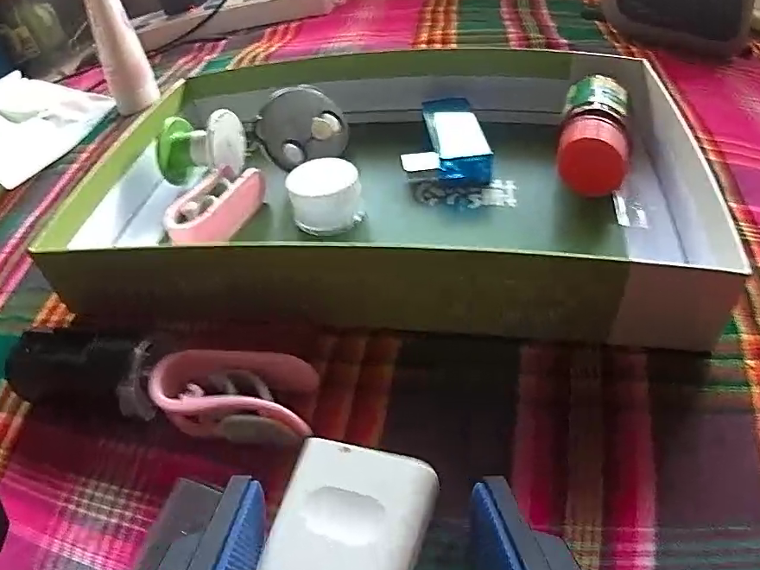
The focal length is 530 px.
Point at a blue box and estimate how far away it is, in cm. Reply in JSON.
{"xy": [458, 144], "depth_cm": 19.8}
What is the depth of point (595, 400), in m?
0.141
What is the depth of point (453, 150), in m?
0.196
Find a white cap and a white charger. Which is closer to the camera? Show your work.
White cap: pixel (324, 196), depth ≈ 18.4 cm
White charger: pixel (354, 541), depth ≈ 11.0 cm
Compare the depths: 11.0 < 18.4
Answer: white charger
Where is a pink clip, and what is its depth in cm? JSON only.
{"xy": [229, 399], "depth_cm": 14.0}
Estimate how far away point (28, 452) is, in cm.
16.1
